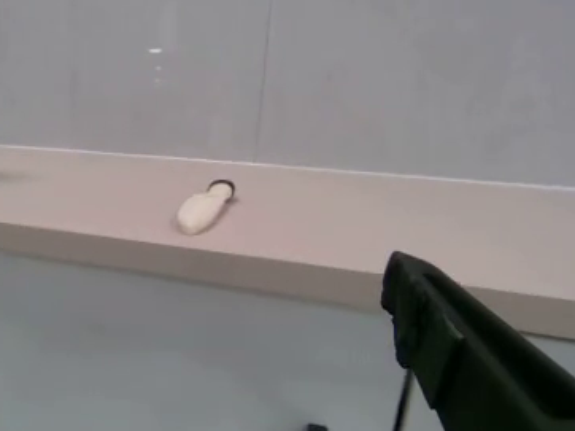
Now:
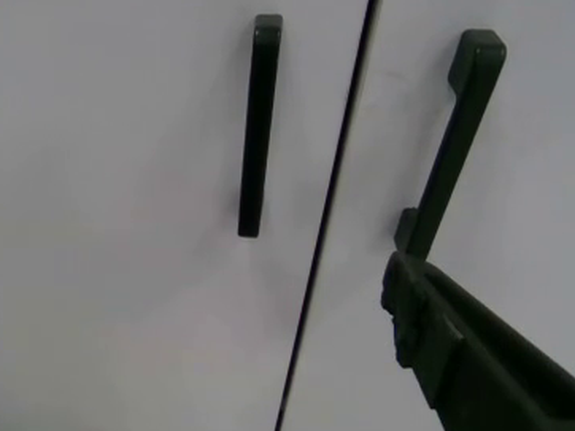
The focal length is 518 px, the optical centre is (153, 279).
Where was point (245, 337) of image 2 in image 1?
out of view
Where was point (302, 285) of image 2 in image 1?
out of view
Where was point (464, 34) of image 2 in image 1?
out of view
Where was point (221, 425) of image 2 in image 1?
out of view
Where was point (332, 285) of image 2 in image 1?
out of view
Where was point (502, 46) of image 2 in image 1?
out of view
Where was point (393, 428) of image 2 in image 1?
out of view
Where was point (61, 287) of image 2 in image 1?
out of view
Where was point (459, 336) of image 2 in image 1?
on the gripper
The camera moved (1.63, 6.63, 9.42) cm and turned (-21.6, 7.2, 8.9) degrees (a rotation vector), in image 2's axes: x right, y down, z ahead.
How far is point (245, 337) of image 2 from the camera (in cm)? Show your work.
In image 1: out of view, so can't triangulate
Depth ≈ 34.7 cm
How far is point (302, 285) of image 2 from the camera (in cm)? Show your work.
In image 1: out of view, so can't triangulate
Depth ≈ 30.9 cm
